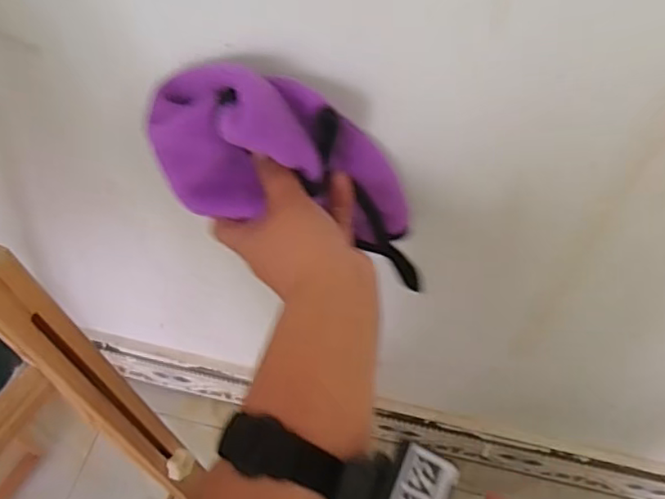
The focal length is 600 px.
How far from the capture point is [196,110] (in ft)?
1.184

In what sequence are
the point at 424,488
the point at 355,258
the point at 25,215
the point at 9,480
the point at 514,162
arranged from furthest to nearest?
the point at 9,480, the point at 25,215, the point at 514,162, the point at 355,258, the point at 424,488

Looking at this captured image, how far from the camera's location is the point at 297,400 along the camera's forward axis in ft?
0.970

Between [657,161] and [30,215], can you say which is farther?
[30,215]

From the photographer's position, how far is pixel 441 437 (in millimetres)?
759

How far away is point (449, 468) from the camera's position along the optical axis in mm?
280

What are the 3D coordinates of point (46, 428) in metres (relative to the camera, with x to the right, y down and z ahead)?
(-0.379, 0.237, 0.794)

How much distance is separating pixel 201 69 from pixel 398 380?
1.519 feet

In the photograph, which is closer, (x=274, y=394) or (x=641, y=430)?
(x=274, y=394)

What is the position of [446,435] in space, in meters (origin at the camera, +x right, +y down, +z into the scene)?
(0.143, 0.235, 0.757)

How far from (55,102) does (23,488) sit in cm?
56.2

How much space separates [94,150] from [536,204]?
0.356 meters

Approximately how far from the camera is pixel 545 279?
492 mm

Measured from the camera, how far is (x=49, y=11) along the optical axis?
1.287 ft

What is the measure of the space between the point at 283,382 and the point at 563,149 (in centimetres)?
22.8

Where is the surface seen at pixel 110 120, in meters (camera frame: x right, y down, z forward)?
(-0.175, -0.101, 0.472)

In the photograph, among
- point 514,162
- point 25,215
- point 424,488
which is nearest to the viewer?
point 424,488

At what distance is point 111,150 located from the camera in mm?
498

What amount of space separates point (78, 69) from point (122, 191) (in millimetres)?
136

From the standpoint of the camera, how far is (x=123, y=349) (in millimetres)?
806

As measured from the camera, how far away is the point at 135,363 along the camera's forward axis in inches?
32.38

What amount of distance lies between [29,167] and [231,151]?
0.865 ft

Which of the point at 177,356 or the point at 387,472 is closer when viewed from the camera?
the point at 387,472
